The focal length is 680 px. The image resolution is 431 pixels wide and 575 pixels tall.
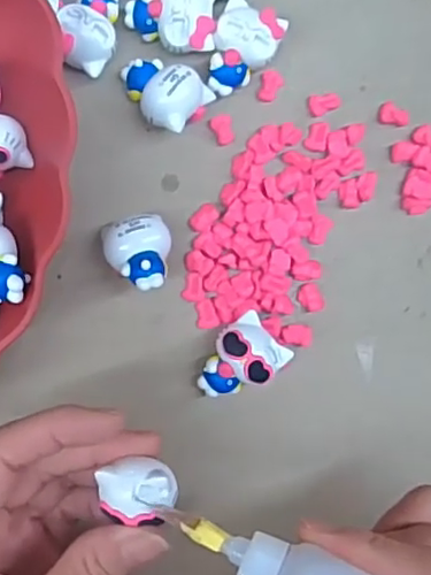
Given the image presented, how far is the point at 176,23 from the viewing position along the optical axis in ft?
0.86

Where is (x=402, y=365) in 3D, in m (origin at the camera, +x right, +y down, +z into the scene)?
(0.077, 0.032, 0.293)

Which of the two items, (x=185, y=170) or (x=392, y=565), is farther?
(x=185, y=170)

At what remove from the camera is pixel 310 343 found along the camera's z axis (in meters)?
0.29

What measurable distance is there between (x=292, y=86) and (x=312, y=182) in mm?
41

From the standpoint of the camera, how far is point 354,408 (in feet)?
0.94

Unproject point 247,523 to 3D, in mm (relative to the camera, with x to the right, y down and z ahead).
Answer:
(12, 96, 277)

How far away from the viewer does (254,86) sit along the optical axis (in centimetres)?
28.4

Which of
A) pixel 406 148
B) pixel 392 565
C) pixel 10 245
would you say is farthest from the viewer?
pixel 406 148

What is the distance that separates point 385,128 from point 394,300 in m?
0.07

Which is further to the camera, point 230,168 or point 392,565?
point 230,168

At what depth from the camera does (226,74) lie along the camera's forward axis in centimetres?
27.1

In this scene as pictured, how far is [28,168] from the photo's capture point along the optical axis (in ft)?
0.82

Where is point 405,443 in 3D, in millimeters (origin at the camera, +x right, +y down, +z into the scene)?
(77, 64, 291)

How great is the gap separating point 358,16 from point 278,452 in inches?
7.24

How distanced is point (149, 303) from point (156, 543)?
9.8 centimetres

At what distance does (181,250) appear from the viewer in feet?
0.91

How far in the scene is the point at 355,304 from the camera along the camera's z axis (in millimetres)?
292

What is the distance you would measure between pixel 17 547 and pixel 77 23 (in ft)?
0.64

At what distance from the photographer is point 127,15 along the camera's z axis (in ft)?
0.88

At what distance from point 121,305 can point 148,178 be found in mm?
53

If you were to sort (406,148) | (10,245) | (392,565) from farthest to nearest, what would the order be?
(406,148), (10,245), (392,565)
